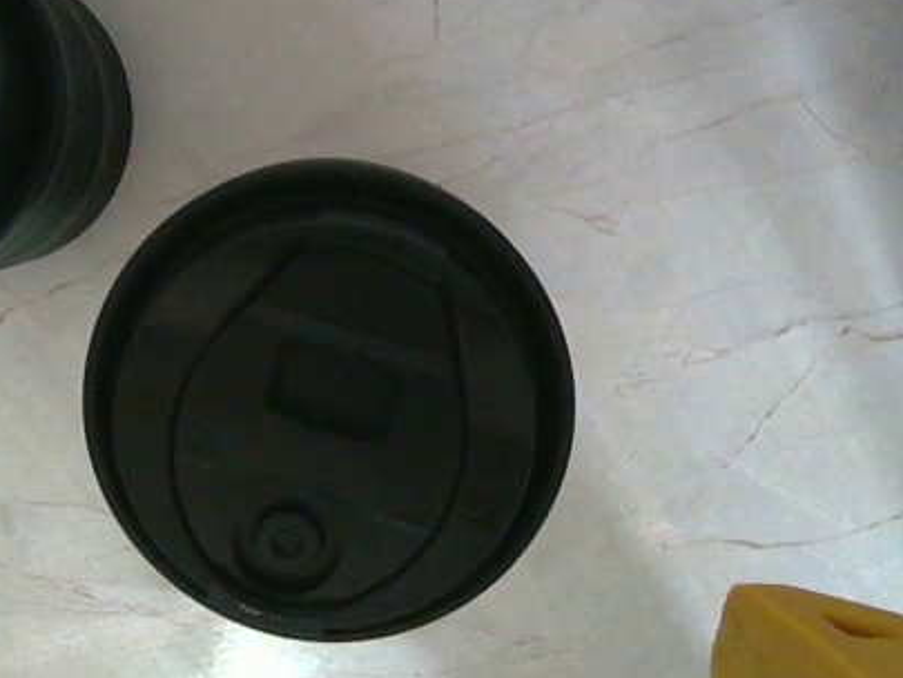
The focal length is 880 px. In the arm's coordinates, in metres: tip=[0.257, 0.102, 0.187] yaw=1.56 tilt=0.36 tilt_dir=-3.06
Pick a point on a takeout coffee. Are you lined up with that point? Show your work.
Takeout coffee: pixel (333, 398)
Where the gripper would land: (348, 490)
Error right in the image ≈ -0.002 m
Error up in the image ≈ 0.017 m
Image right, in the arm's axes = (cos(yaw), sin(yaw)) = (cos(1.56), sin(1.56)) = (0.011, 1.000)
Image up, in the arm's axes = (-sin(yaw), cos(yaw)) = (-1.000, 0.011)
Move = error right × image right + error up × image up = -0.002 × (0.011, 1.000) + 0.017 × (-1.000, 0.011) = (-0.017, -0.002) m
New position = tip + move = (0.257, 0.102) + (-0.017, -0.002) = (0.240, 0.100) m
Distance to move = √((-0.017)² + (-0.002)²) = 0.017 m
Lined up (within 0.02 m)? 0.017 < 0.02, so yes
